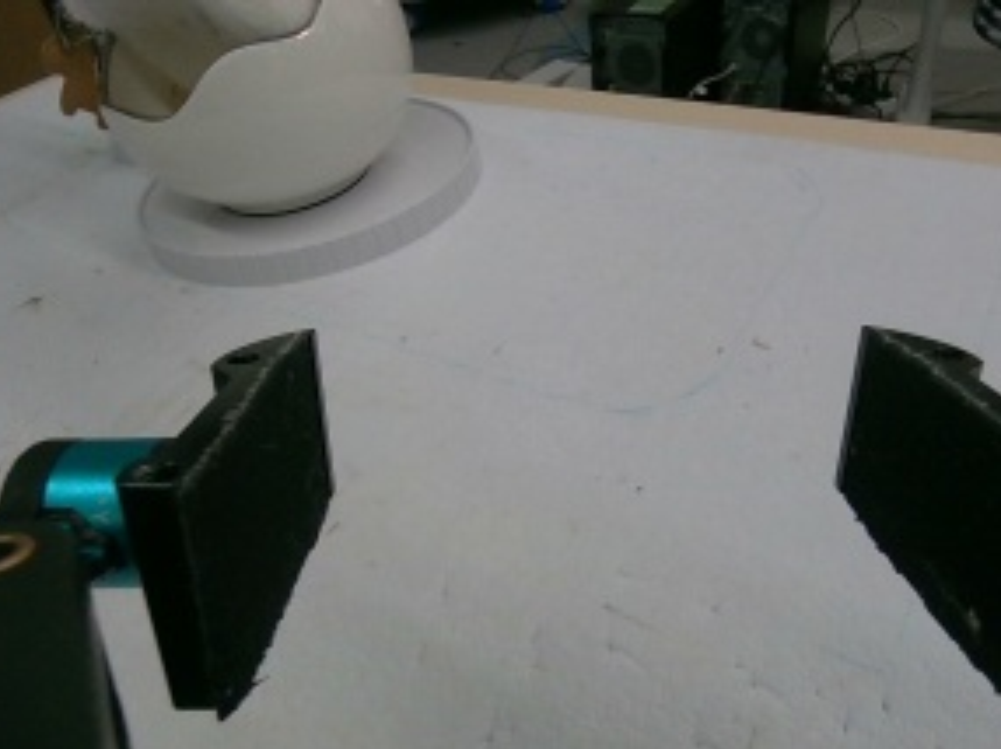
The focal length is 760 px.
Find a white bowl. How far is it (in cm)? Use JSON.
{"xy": [281, 131], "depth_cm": 29.5}
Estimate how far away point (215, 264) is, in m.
0.326
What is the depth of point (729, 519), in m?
0.206
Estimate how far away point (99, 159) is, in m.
0.460
